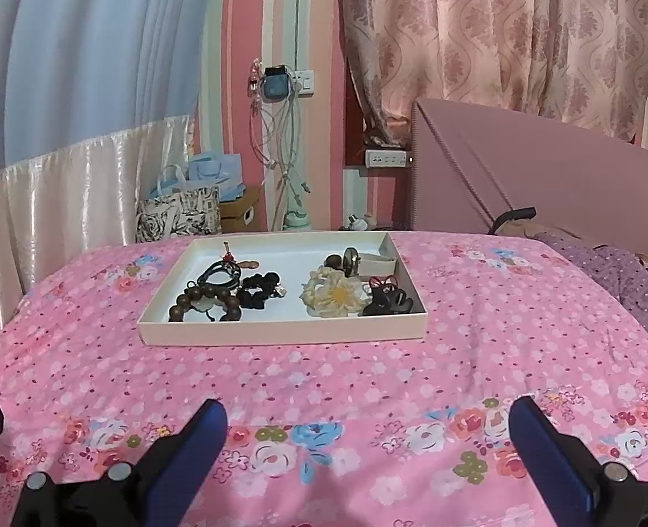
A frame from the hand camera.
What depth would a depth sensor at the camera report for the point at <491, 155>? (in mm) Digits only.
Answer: 1085
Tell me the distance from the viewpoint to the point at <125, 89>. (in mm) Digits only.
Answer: 624
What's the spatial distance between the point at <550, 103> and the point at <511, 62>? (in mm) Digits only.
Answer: 238
